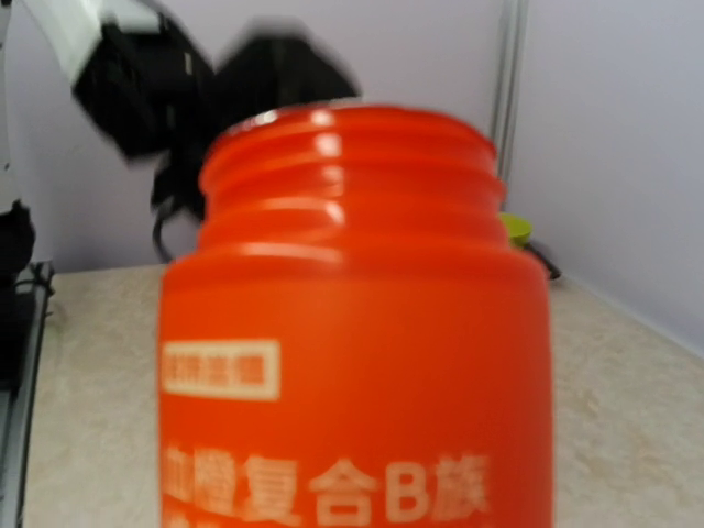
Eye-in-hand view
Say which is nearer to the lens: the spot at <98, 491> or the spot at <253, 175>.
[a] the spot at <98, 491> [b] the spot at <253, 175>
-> b
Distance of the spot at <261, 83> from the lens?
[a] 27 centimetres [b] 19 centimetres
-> a
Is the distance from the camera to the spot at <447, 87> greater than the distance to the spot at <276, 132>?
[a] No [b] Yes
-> b
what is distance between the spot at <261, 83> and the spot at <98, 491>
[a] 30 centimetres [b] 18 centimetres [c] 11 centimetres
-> a
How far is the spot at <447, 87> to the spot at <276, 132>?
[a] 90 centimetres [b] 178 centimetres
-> a
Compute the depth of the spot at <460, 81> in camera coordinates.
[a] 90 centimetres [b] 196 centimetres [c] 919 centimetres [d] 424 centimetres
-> a
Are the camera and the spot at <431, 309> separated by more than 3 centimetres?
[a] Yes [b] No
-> a
